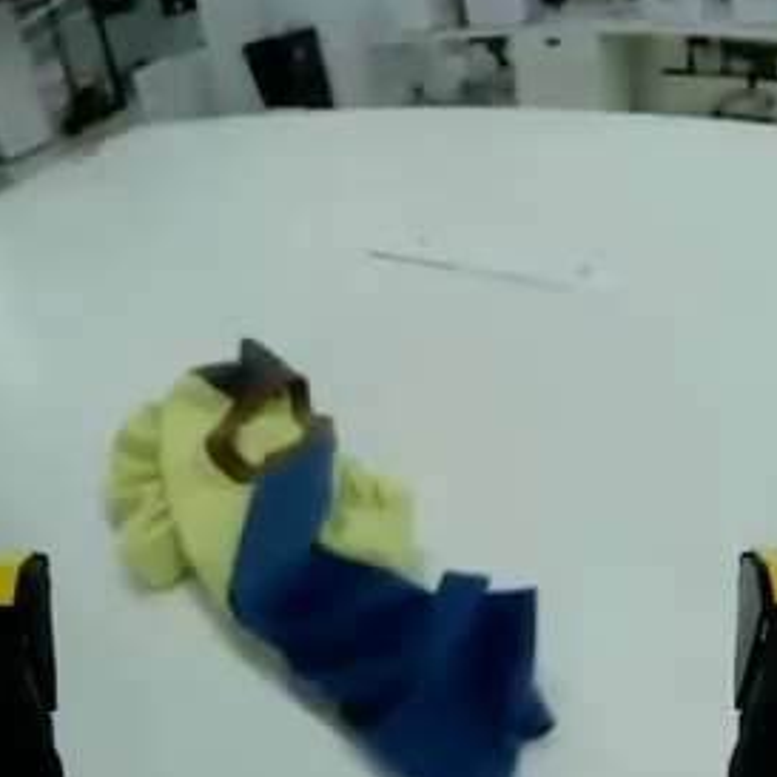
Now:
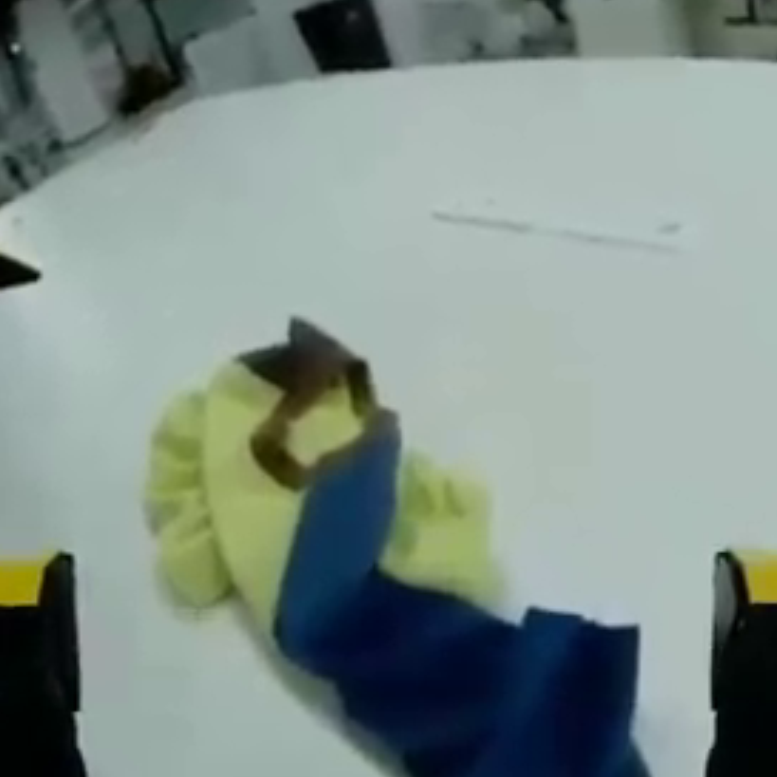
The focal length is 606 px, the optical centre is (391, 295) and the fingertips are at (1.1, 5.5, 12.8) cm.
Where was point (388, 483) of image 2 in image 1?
[325, 478]
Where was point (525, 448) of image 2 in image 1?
[442, 456]
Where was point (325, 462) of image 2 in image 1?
[270, 461]
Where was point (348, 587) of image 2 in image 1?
[291, 564]
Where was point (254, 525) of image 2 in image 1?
[208, 515]
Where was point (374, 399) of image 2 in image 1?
[311, 409]
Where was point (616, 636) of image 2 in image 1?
[518, 598]
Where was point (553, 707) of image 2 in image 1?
[465, 659]
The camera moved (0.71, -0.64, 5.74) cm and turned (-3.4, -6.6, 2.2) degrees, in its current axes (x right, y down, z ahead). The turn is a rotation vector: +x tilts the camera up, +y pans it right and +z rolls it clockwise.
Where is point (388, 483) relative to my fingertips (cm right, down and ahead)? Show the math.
Match in image 1: (325, 478)
Lens distortion: small
Corrected for the turn = (325, 478) rotated by (3.4, 6.6, -2.2) degrees = (402, 440)
Parallax in y = 440 - 483 = -43 px
Pixels from centre = 440 - 295 = 145 px
Depth = (focal length * move down - pixels from centre * move ahead) / parallax = (606 * (-0.64) - 145 * 5.74) / (-43) = (-387.84 - 832.3) / (-43) = -1220.14 / (-43) = 28.4 cm
Right of the camera ≈ -0.2 cm
Down from the camera ≈ 9.1 cm
Offset = (right, down, depth) - fingertips = (-0.2, 9.1, 28.4) - (1.1, 5.5, 12.8) = (-1.3, 3.6, 15.6) cm
Between the fingers? no
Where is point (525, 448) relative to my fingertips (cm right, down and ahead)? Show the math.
Match in image 1: (442, 456)
Lens distortion: small
Corrected for the turn = (442, 456) rotated by (3.4, 6.6, -2.2) degrees = (518, 417)
Parallax in y = 417 - 448 = -31 px
Pixels from centre = 417 - 295 = 122 px
Depth = (focal length * move down - pixels from centre * move ahead) / parallax = (606 * (-0.64) - 122 * 5.74) / (-31) = (-387.84 - 700.28) / (-31) = -1088.12 / (-31) = 35.1 cm
Right of the camera ≈ 8.0 cm
Down from the camera ≈ 9.2 cm
Offset = (right, down, depth) - fingertips = (8.0, 9.2, 35.1) - (1.1, 5.5, 12.8) = (6.9, 3.7, 22.3) cm
Between the fingers? no
